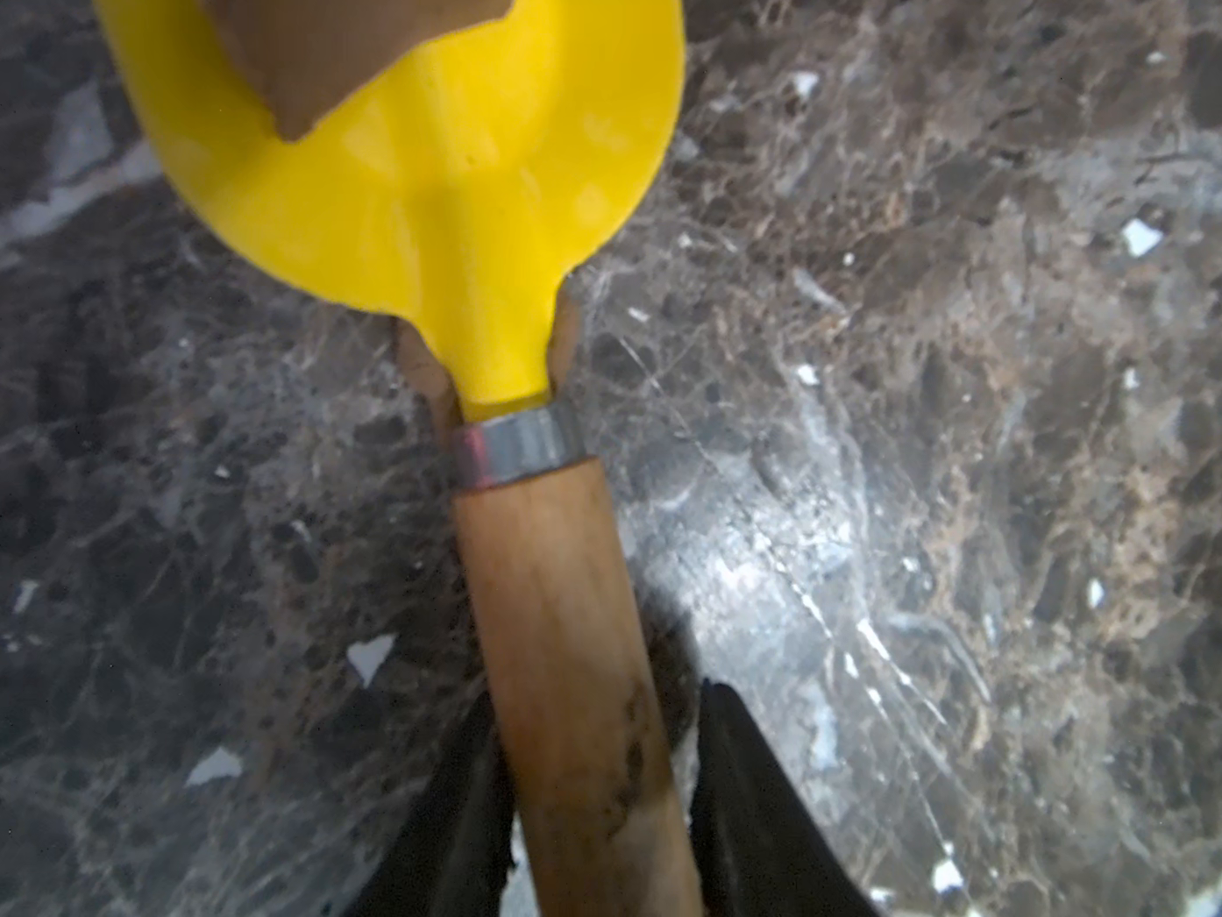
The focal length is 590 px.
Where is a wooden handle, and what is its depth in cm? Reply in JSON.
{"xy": [562, 644], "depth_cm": 7.5}
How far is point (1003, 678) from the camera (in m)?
0.110
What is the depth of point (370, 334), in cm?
9.2
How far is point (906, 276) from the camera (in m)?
0.103
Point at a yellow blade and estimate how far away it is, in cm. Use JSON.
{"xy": [480, 166], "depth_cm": 8.0}
